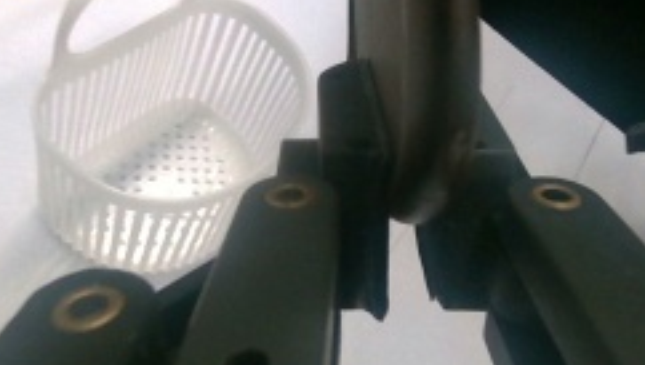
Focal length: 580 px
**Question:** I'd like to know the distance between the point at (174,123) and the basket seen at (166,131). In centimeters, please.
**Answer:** Roughly 0.8 cm.

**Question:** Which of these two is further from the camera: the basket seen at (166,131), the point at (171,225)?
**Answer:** The basket seen at (166,131), by depth.

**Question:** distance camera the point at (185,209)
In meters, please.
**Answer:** It's 0.244 m away.

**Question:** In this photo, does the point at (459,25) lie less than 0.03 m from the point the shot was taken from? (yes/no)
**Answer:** No

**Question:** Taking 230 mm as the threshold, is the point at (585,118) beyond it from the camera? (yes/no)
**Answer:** Yes

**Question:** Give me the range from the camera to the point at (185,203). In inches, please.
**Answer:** 9.4 in.

